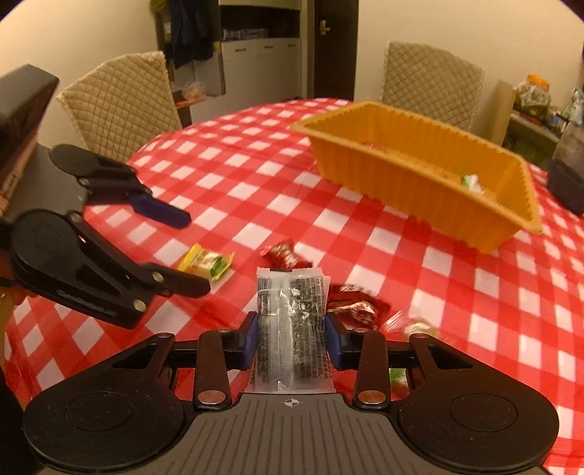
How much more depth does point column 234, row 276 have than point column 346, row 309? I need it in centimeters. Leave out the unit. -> 4.4
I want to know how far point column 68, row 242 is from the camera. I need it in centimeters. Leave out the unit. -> 10.7
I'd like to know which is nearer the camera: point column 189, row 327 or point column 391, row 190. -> point column 189, row 327
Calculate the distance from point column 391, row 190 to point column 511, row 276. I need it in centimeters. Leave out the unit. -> 15.6
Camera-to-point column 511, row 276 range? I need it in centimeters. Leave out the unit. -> 20.7
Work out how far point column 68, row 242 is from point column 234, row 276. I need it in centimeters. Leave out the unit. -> 13.3
